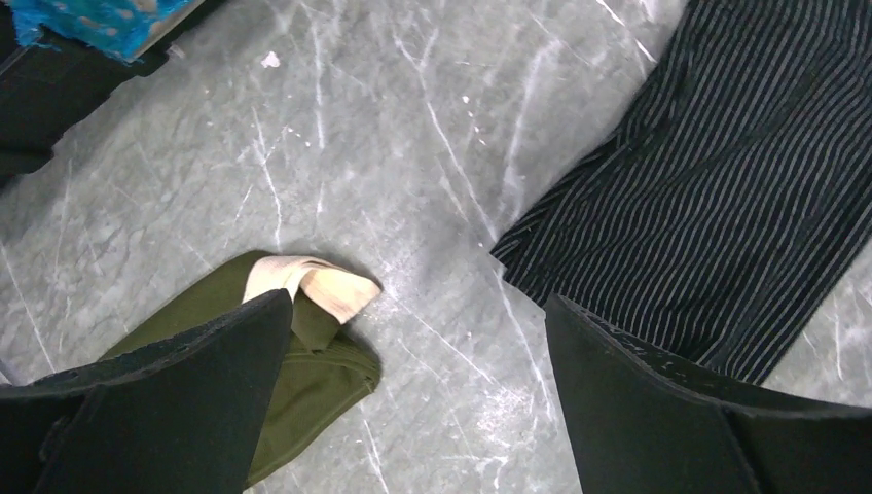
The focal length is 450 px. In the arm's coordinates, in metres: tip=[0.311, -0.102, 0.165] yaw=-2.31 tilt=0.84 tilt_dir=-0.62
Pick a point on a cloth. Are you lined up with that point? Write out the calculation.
Cloth: pixel (697, 232)
Spot straight below the gripper: (455, 263)
Offset right in the picture ≈ 0.148 m
Offset up in the picture ≈ 0.024 m
Picture right, in the arm's axes = (cos(yaw), sin(yaw)) = (cos(-2.31), sin(-2.31)) = (-0.674, -0.739)
Picture up, in the arm's axes = (-sin(yaw), cos(yaw)) = (0.739, -0.674)
Move = offset right × picture right + offset up × picture up = 0.148 × (-0.674, -0.739) + 0.024 × (0.739, -0.674) = (-0.082, -0.126) m
Goal = tip + move = (0.311, -0.102) + (-0.082, -0.126) = (0.229, -0.228) m
Length of the move = √((-0.082)² + (-0.126)²) = 0.150 m
Lined up (within 0.02 m)? 0.150 ≥ 0.02, so no
